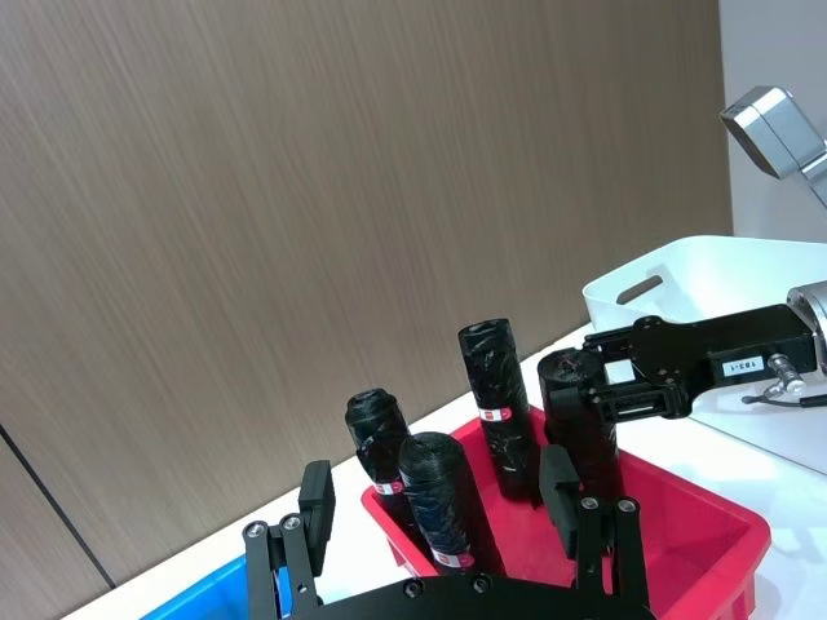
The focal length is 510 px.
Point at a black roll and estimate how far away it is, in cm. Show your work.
Position in the image: (441, 490)
Opposite edges: (417, 519), (479, 497)
Size in the image = √((479 - 417)² + (519 - 497)²) = 66 px
True size ≈ 4.1 cm
Depth = focal length × true size / size in the image = 510 × 4.1 / 66 = 31.7 cm
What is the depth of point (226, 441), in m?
0.542
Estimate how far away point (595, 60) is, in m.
0.666
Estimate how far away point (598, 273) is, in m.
0.741
